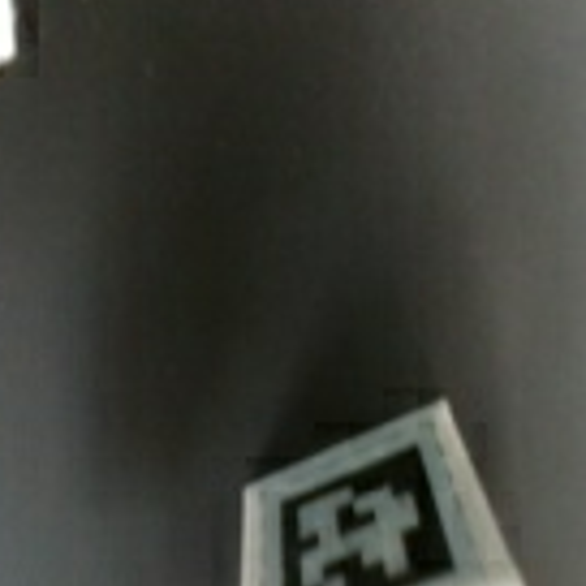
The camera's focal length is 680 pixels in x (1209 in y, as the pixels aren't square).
The point at (506,532) has a depth from the camera of 10.2cm.
In camera coordinates, the point at (230,152) has a depth of 9.2cm.
Straight-line distance, the point at (398,497) to the point at (208,19): 4.3cm.
distance from the point at (187,170) to the point at (239,140) is roughly 0.7cm
The estimated depth of the point at (187,170) from the camera is 9.2cm.
Along the camera's viewing axis, the point at (385,247) is 9.5cm out.
Measured from the camera, the point at (208,19) is 9.0cm away.
The camera sees the point at (239,140) at a depth of 9.2cm.
